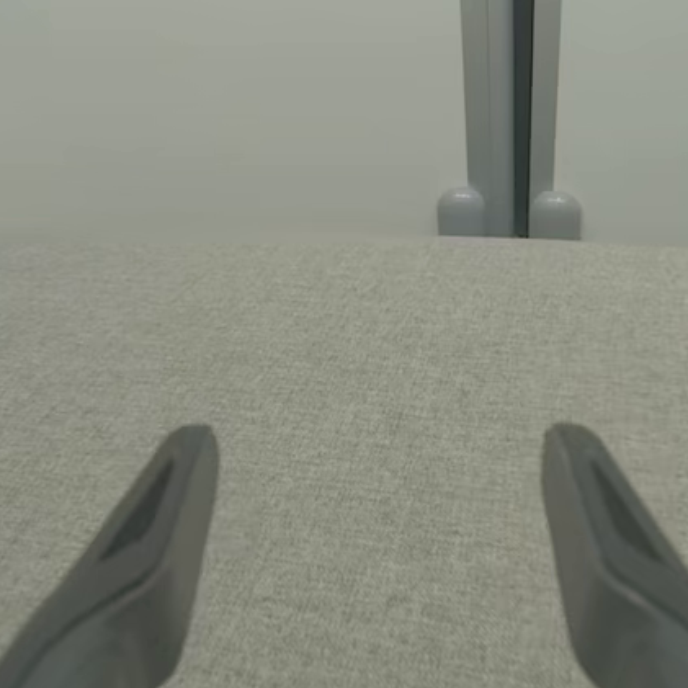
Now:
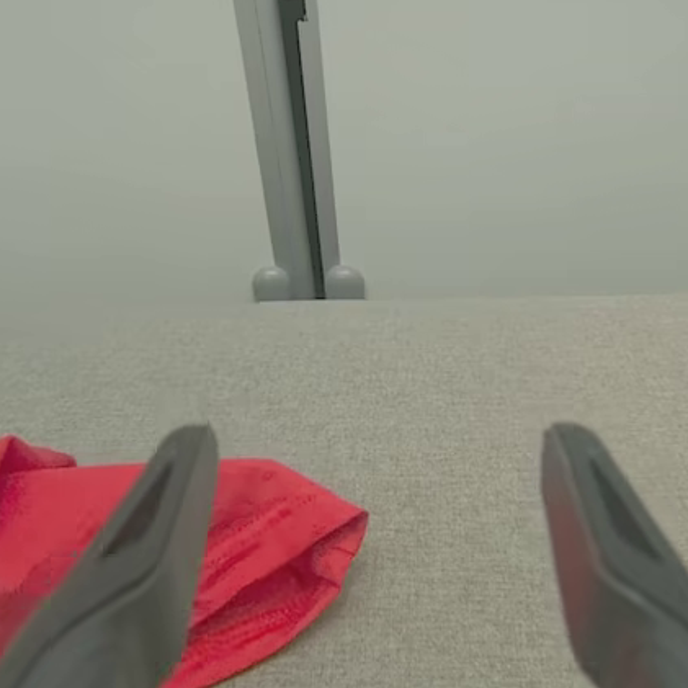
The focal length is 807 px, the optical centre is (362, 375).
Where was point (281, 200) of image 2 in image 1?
[486, 103]
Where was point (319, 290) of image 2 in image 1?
[521, 219]
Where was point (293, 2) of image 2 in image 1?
out of view
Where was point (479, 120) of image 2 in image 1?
out of view
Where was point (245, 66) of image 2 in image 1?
out of view
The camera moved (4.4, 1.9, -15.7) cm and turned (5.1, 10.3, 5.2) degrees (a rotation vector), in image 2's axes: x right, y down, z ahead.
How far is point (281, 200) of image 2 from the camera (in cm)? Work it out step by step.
In image 1: (486, 103)
Lens distortion: small
Corrected for the turn = (486, 103) rotated by (-5.1, -10.3, -5.2) degrees = (318, 180)
Shift in x = 318 - 281 = 37 px
Pixels from centre = 318 - 362 = -44 px
Depth = (focal length · move right - pixels from centre · move ahead) / shift = (807 · 4.4 - (-44) · (-15.7)) / 37 = (3550.8 - 690.8) / 37 = 2860 / 37 = 77.3 cm
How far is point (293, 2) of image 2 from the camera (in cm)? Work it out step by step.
In image 1: out of view, so can't triangulate
Depth ≈ 67.8 cm
